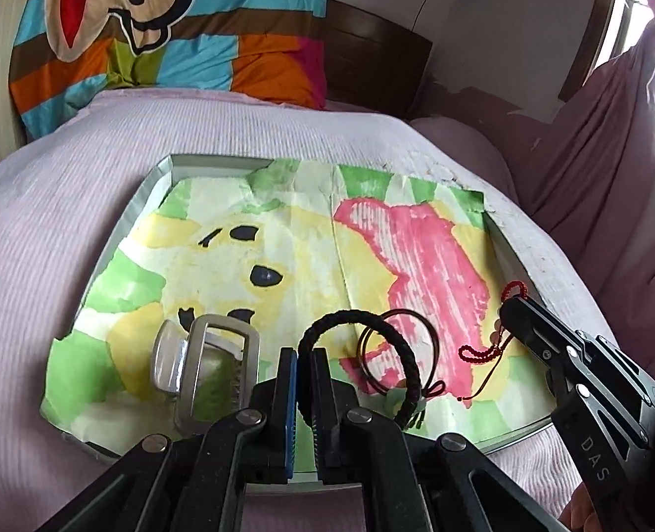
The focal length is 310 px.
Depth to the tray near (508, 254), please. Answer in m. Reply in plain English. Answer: Somewhere near 0.282 metres.
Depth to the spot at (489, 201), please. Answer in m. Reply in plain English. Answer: Somewhere near 0.395 metres.
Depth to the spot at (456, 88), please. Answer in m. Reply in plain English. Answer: Somewhere near 1.221 metres.
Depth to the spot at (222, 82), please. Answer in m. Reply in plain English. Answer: Somewhere near 0.861 metres.
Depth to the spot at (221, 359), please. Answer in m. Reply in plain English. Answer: Somewhere near 0.158 metres.
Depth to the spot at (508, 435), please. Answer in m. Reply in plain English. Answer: Somewhere near 0.165 metres.
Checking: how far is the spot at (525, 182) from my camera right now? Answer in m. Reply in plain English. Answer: Looks like 0.884 metres.
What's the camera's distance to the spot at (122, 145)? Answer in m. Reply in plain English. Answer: Around 0.240 metres.
